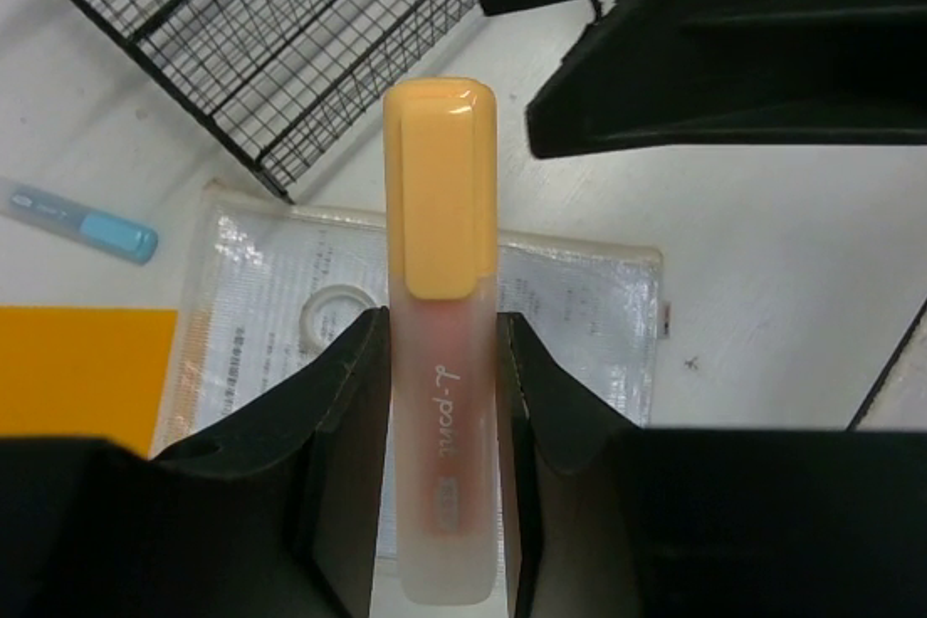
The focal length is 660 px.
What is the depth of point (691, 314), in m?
0.465
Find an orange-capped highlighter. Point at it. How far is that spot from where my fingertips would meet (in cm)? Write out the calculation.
Where the fingertips would meet: pixel (442, 326), depth ≈ 14.9 cm
Orange-capped highlighter: pixel (439, 120), depth ≈ 13.1 cm
Ahead = object depth - fingertip depth = 13.1 - 14.9 = -1.8 cm
Right of the fingertips ≈ 0.0 cm
Down from the fingertips ≈ -4.3 cm
Distance = √(ahead² + right² + down²) = √((-1.8)² + 0.0² + (-4.3)²) = 4.7 cm
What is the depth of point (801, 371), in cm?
46.2
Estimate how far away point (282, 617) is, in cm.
7.0
